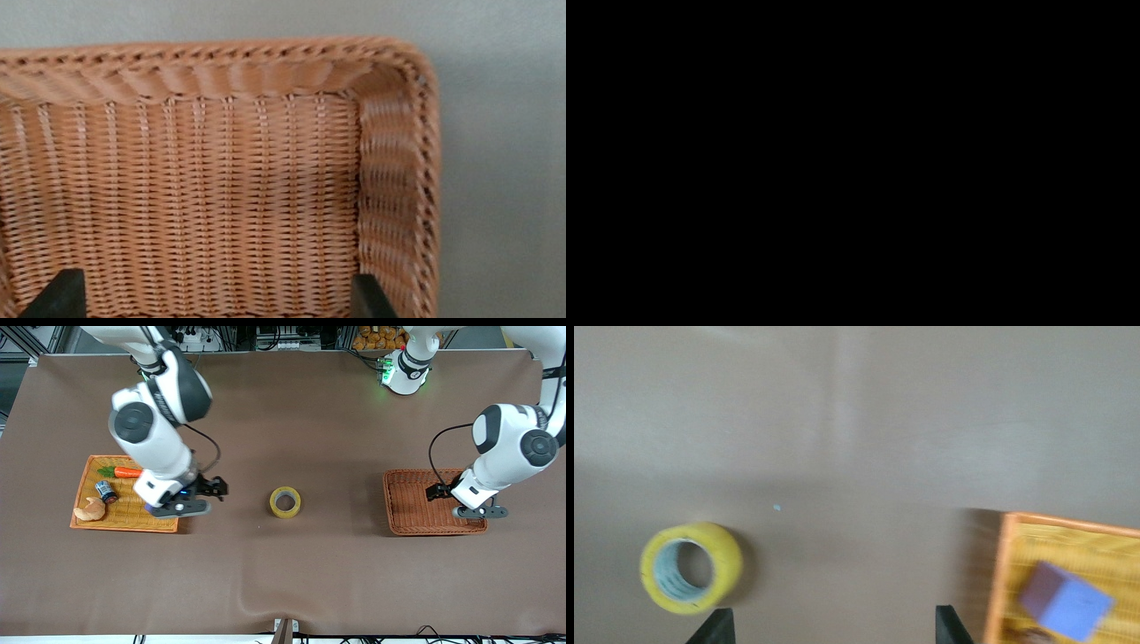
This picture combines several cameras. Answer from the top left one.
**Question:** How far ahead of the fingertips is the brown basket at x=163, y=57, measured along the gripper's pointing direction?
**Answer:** The brown basket at x=163, y=57 is 116mm ahead.

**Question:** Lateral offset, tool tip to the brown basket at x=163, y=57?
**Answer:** Estimate: 40mm left.

